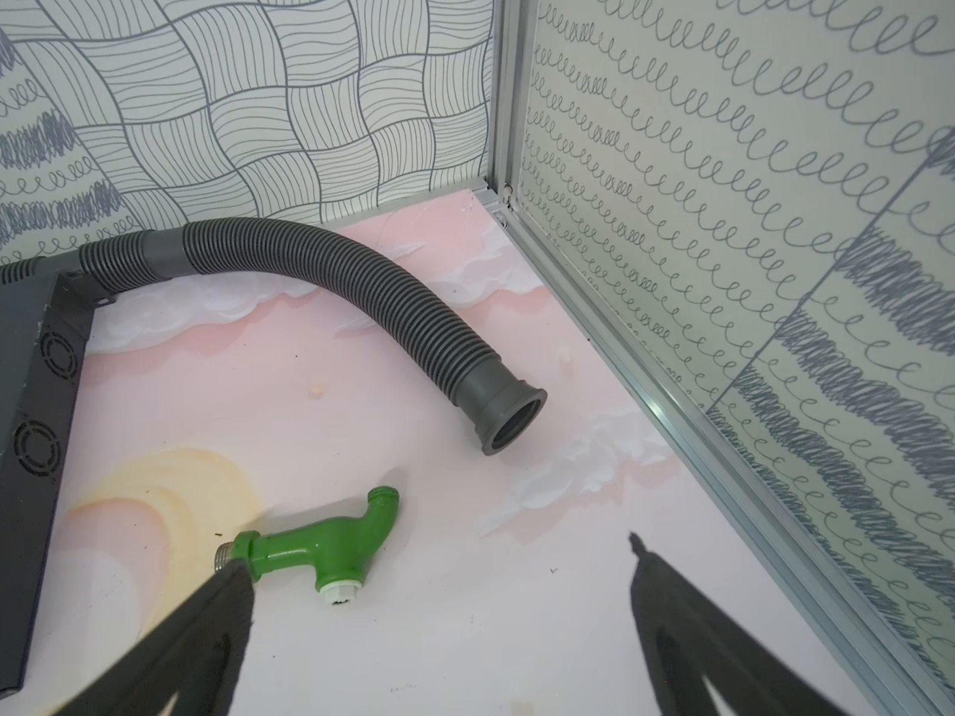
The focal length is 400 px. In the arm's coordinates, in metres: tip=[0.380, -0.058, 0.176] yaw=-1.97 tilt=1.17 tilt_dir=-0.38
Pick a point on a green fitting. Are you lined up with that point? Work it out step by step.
Green fitting: pixel (324, 546)
Going straight down, the gripper lands at: (455, 658)
Offset right in the picture ~ -0.074 m
Offset up in the picture ~ 0.046 m
Picture right, in the arm's axes = (cos(yaw), sin(yaw)) = (cos(-1.97), sin(-1.97)) = (-0.389, -0.921)
Picture up, in the arm's axes = (-sin(yaw), cos(yaw)) = (0.921, -0.389)
Move = offset right * picture right + offset up * picture up = -0.074 * (-0.389, -0.921) + 0.046 * (0.921, -0.389) = (0.071, 0.050) m
Goal = tip + move = (0.380, -0.058) + (0.071, 0.050) = (0.451, -0.008) m
Distance to move = sqrt(0.071**2 + 0.050**2) = 0.087 m
Lined up (within 0.02 m)? 0.087 >= 0.02, so no
